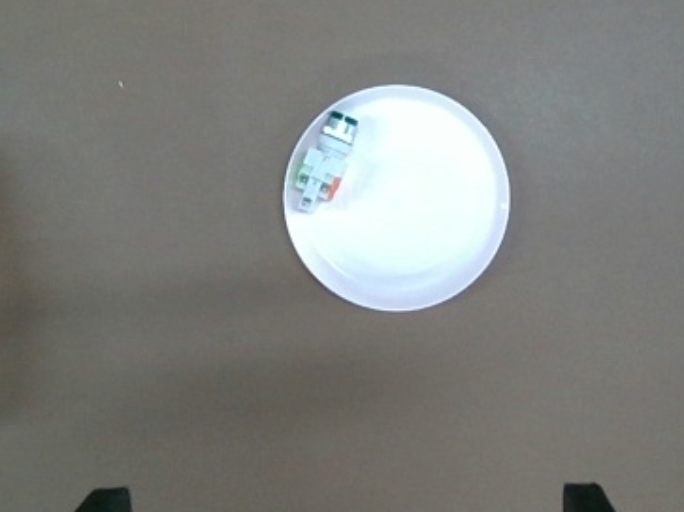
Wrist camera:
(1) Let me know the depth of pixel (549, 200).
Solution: 0.597 m
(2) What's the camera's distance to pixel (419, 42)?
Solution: 0.594 m
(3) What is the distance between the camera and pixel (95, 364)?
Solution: 0.652 m
